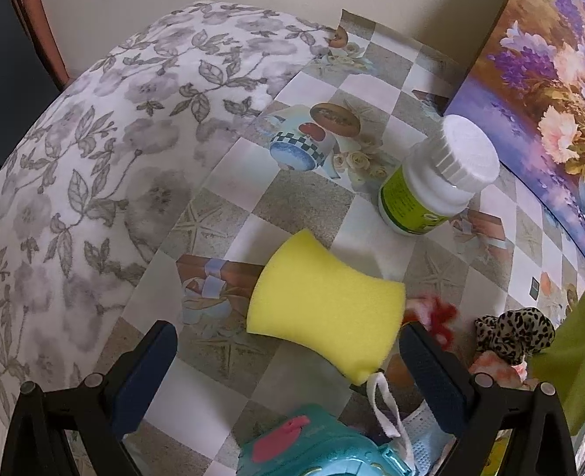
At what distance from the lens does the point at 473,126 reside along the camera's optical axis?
0.453 feet

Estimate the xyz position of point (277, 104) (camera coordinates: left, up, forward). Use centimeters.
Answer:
(1.5, 13.8, 25.3)

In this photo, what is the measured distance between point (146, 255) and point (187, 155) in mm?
97

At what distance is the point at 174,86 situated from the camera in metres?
0.25

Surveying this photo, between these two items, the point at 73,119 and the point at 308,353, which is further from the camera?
the point at 73,119

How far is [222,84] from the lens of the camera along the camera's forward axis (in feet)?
0.84

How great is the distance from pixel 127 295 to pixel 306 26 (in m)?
0.43

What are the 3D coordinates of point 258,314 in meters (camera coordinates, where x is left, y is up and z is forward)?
(0.021, -0.046, 0.157)

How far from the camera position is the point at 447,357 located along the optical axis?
0.08 metres

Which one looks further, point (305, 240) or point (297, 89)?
point (297, 89)

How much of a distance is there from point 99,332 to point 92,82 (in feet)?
1.09

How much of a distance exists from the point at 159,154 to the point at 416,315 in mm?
260

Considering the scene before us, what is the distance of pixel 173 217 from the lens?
20.2 cm

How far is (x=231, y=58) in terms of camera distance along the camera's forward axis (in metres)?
0.28

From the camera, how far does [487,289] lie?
214 mm

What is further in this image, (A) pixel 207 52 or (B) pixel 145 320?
(A) pixel 207 52

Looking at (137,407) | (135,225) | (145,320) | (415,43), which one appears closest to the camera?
(137,407)

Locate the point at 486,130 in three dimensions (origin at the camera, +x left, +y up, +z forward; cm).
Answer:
(-25.1, 14.1, 25.9)

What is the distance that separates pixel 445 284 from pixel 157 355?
0.744 feet

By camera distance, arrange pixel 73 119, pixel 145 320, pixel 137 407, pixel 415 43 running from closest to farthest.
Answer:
pixel 137 407, pixel 145 320, pixel 73 119, pixel 415 43

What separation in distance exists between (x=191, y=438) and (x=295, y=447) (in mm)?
102

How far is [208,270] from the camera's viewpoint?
191 millimetres

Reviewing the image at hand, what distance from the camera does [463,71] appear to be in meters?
0.25
